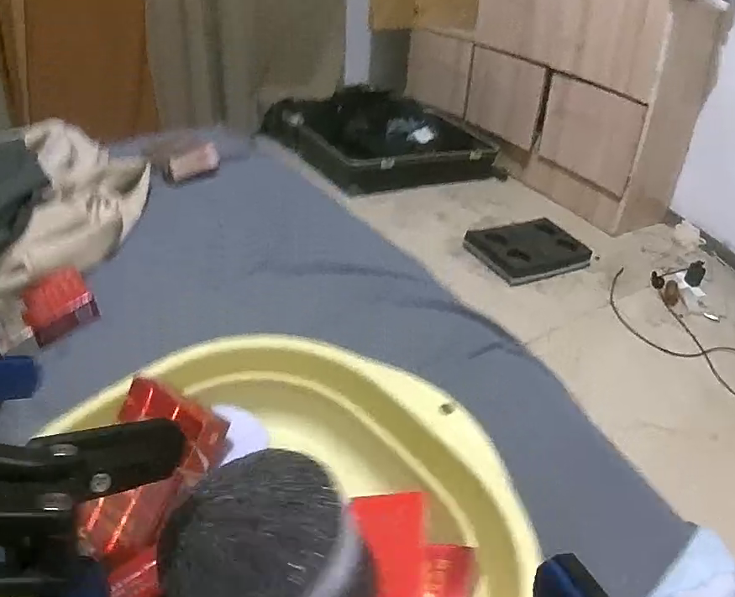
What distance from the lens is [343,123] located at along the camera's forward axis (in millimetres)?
1695

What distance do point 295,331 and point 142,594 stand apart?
0.220m

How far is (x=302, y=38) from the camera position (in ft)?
6.136

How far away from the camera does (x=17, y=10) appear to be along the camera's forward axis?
111.5 centimetres

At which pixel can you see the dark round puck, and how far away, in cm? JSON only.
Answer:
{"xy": [264, 551], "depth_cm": 13.9}

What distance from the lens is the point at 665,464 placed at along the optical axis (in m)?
0.859

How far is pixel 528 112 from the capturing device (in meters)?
1.667

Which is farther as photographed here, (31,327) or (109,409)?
(31,327)

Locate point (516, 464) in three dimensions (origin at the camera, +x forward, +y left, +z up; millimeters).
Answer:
(286, -88, -93)

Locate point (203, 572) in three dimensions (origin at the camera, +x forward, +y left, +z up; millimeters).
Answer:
(137, 49, -81)

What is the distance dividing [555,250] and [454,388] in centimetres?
112.8

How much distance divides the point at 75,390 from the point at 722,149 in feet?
6.416

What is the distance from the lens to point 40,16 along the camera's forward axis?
1.212 m

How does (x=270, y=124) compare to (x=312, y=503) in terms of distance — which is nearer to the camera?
(x=312, y=503)

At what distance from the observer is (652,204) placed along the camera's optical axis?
1623mm

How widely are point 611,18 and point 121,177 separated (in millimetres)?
1449

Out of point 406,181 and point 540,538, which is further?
point 406,181

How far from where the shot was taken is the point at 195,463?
0.237 meters
